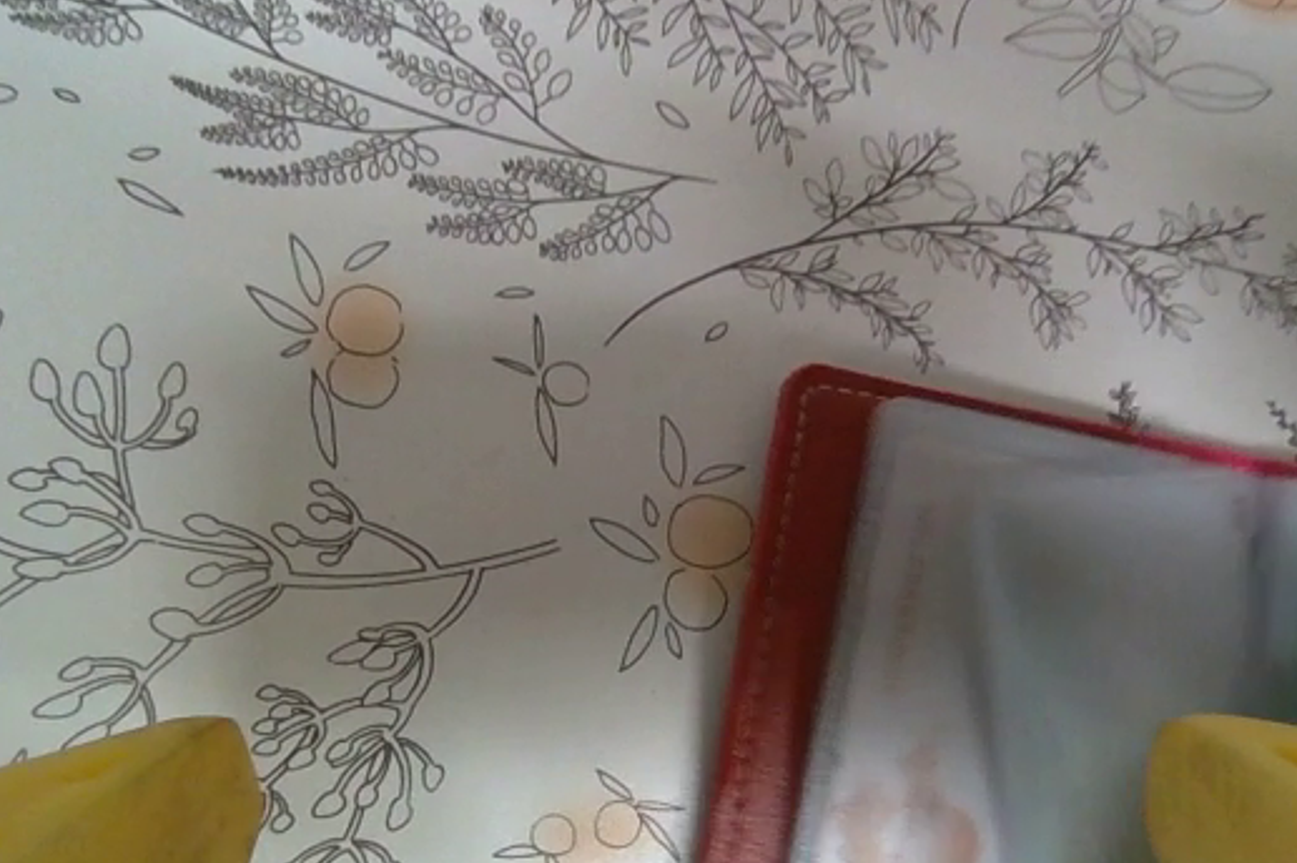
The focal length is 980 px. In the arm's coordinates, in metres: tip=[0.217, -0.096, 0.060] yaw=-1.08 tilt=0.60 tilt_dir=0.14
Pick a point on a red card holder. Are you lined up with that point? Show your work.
Red card holder: pixel (829, 402)
Spot straight below the gripper: (657, 671)
Offset right in the image: about 0.027 m
Offset up in the image: about 0.039 m
Image right, in the arm's axes = (cos(yaw), sin(yaw)) = (cos(-1.08), sin(-1.08)) = (0.471, -0.882)
Image up, in the arm's axes = (-sin(yaw), cos(yaw)) = (0.882, 0.471)
Move = offset right * image right + offset up * image up = 0.027 * (0.471, -0.882) + 0.039 * (0.882, 0.471) = (0.047, -0.005) m
Target = tip + move = (0.217, -0.096) + (0.047, -0.005) = (0.264, -0.101) m
Length of the move = sqrt(0.047^2 + (-0.005)^2) = 0.047 m
Lined up (within 0.02 m)? 0.047 >= 0.02, so no
